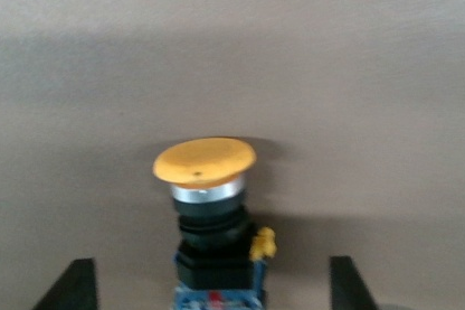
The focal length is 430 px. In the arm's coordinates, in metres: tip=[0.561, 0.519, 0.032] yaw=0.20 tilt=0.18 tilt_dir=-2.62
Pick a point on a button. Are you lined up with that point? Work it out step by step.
Button: pixel (206, 243)
Spot straight below the gripper: (214, 263)
Error right in the picture: about -0.004 m
Error up in the picture: about 0.007 m
Picture right, in the arm's axes = (cos(yaw), sin(yaw)) = (cos(0.20), sin(0.20)) = (0.980, 0.199)
Picture up, in the arm's axes = (-sin(yaw), cos(yaw)) = (-0.199, 0.980)
Move = error right * picture right + error up * picture up = -0.004 * (0.980, 0.199) + 0.007 * (-0.199, 0.980) = (-0.005, 0.006) m
Goal = tip + move = (0.561, 0.519) + (-0.005, 0.006) = (0.556, 0.525) m
Length of the move = sqrt((-0.005)^2 + 0.006^2) = 0.008 m
Lined up (within 0.02 m)? 0.008 < 0.02, so yes
